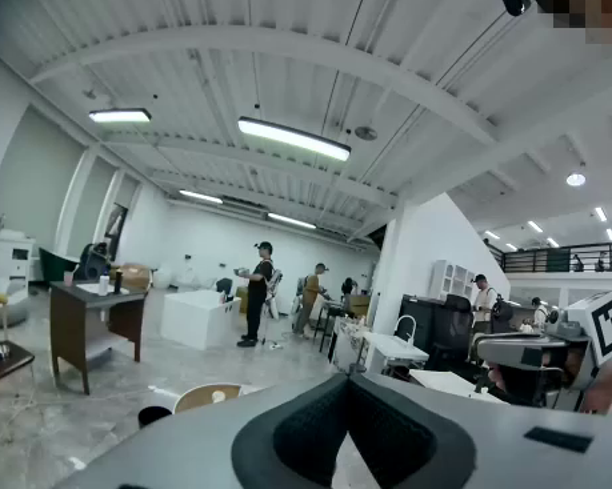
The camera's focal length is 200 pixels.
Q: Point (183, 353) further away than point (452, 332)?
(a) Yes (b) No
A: a
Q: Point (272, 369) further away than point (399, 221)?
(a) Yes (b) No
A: b
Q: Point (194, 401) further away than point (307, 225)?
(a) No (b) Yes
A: a
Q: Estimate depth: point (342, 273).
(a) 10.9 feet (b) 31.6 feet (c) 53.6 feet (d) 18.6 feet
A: d
